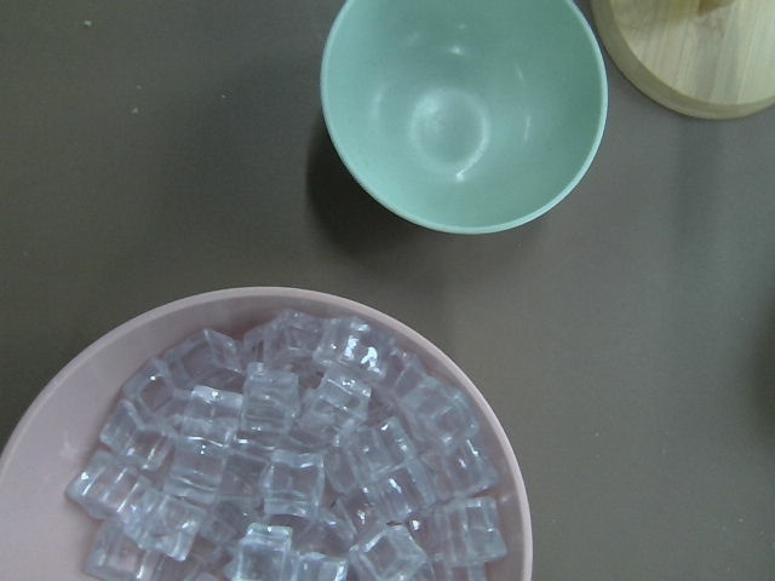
the ice @ (294, 478) width, estimated	0.027 meters
the pink bowl @ (46, 533) camera depth	0.228 meters
range to the ice @ (294, 478)	0.247 meters
